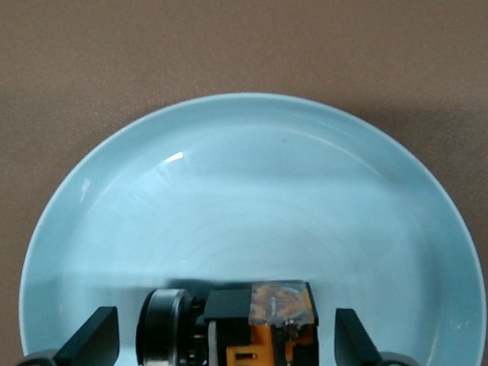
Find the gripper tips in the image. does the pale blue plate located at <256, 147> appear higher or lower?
higher
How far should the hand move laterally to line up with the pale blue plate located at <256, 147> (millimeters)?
right by 13 mm
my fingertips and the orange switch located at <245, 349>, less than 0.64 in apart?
no
